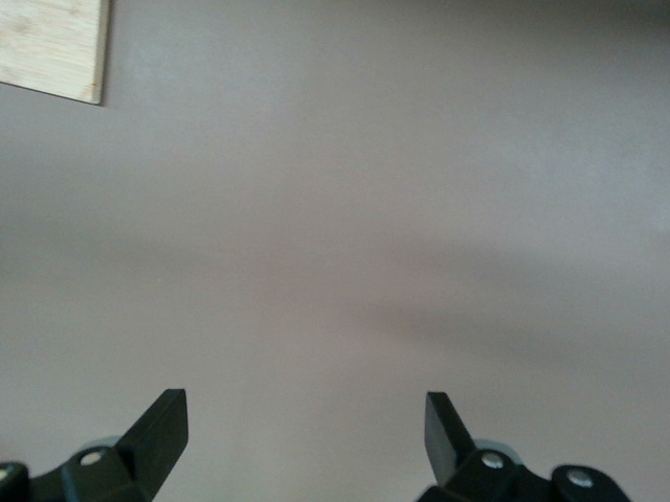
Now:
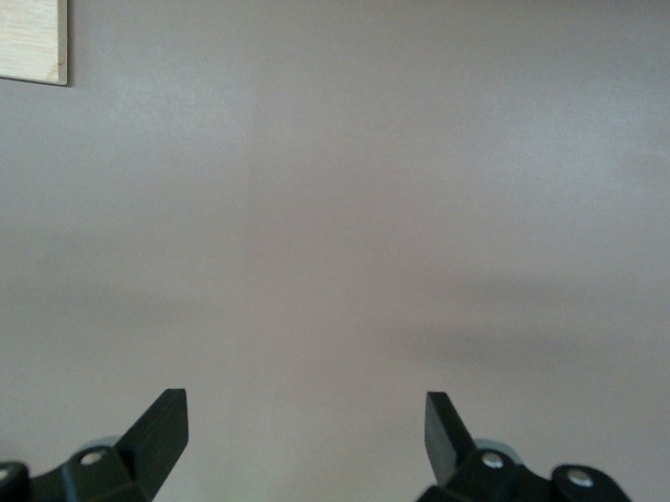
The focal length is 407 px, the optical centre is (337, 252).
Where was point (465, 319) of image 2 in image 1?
[475, 368]
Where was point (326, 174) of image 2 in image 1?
[356, 219]
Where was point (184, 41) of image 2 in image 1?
[225, 72]
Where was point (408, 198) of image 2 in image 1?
[435, 249]
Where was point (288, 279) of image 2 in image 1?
[308, 316]
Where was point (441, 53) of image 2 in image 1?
[485, 112]
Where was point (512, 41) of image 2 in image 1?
[556, 107]
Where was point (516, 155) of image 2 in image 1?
[545, 218]
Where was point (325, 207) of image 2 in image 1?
[351, 251]
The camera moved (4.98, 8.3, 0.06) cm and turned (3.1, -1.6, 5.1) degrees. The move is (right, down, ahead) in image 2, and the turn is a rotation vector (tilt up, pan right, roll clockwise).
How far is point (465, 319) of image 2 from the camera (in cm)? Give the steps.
Match in image 1: (475, 368)
Lens distortion: small
With the camera's turn undone = (475, 368) rotated by (-3.1, 1.6, -5.1) degrees = (501, 380)
Parallax in y = 380 − 319 = 61 px
Pixels from centre = 380 − 252 = 128 px
Depth = (focal length × move down − pixels from centre × move ahead) ÷ parallax = (407 × 8.3 − 128 × 0.06) ÷ 61 = (3378.1 − 7.68) ÷ 61 = 3370.42 ÷ 61 = 55.3 cm
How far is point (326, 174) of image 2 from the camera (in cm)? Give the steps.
Match in image 1: (356, 219)
Lens distortion: small
With the camera's turn undone = (356, 219) rotated by (-3.1, 1.6, -5.1) degrees = (365, 239)
Parallax in y = 239 − 174 = 65 px
Pixels from centre = 239 − 252 = -13 px
Depth = (focal length × move down − pixels from centre × move ahead) ÷ parallax = (407 × 8.3 − (-13) × 0.06) ÷ 65 = (3378.1 − (-0.78)) ÷ 65 = 3378.88 ÷ 65 = 52.0 cm
